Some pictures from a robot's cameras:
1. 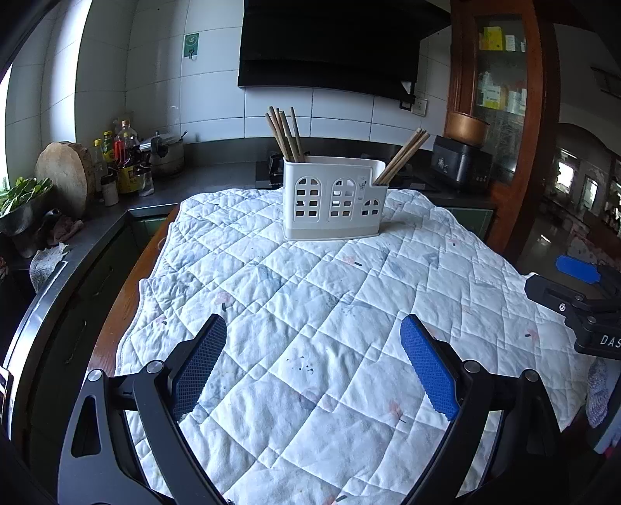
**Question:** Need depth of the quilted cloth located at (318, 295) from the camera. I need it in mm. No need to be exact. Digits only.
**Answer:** 314

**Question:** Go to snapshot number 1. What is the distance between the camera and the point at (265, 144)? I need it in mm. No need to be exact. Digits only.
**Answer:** 1053

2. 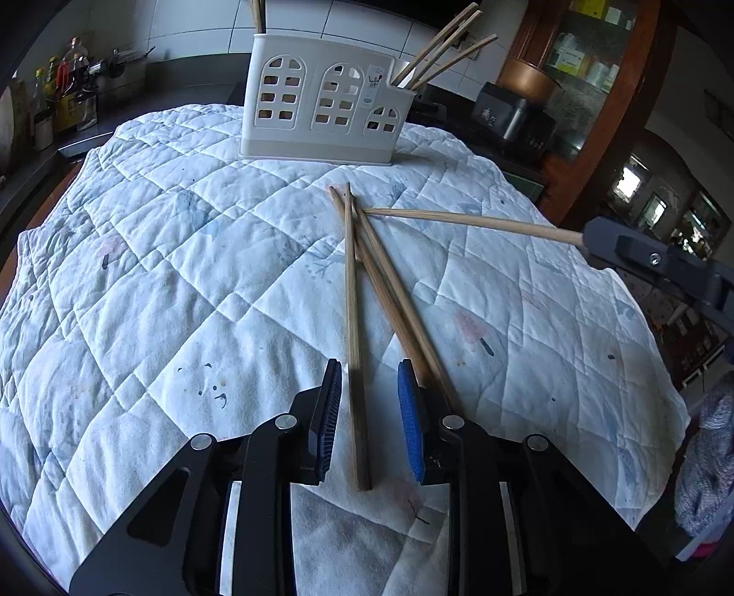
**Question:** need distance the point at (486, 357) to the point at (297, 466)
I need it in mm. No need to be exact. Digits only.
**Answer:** 140

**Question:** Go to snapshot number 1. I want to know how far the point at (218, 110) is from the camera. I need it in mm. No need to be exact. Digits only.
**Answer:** 928

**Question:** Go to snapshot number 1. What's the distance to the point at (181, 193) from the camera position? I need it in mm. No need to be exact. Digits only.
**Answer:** 692

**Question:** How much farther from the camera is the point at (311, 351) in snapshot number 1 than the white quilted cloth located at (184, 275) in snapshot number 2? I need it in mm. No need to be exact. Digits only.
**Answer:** 94

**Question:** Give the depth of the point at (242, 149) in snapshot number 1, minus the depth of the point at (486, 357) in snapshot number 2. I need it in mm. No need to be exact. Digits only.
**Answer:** 870

